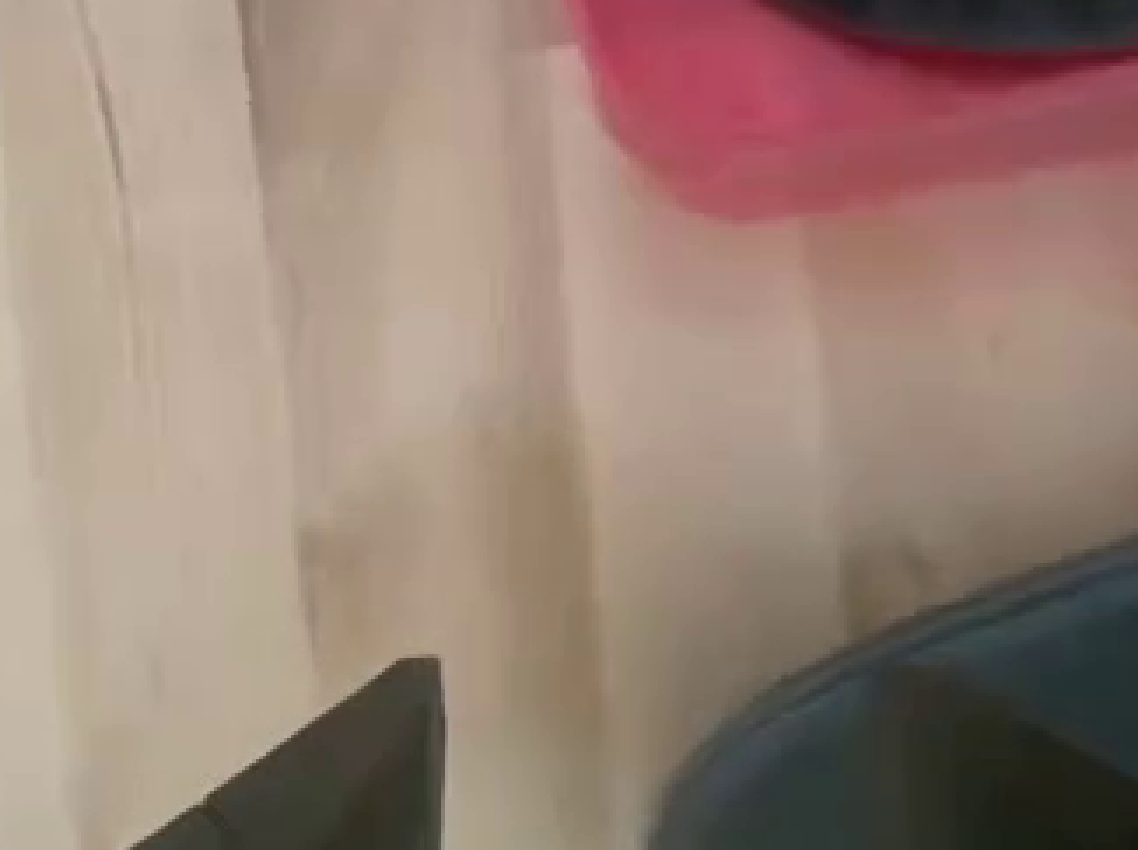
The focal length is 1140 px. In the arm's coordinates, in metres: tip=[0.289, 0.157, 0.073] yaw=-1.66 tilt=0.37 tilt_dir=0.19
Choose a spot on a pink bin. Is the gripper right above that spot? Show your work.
Pink bin: pixel (786, 120)
Where the gripper would land: (672, 622)
Gap right in the image ≈ 0.018 m
Gap up in the image ≈ 0.084 m
Image right, in the arm's axes = (cos(yaw), sin(yaw)) = (cos(-1.66), sin(-1.66)) = (-0.089, -0.996)
Image up, in the arm's axes = (-sin(yaw), cos(yaw)) = (0.996, -0.089)
Move = gap right × image right + gap up × image up = 0.018 × (-0.089, -0.996) + 0.084 × (0.996, -0.089) = (0.082, -0.025) m
Target = tip + move = (0.289, 0.157) + (0.082, -0.025) = (0.371, 0.132) m
Length of the move = √(0.082² + (-0.025)²) = 0.086 m
Lined up (within 0.02 m)? 0.086 ≥ 0.02, so no
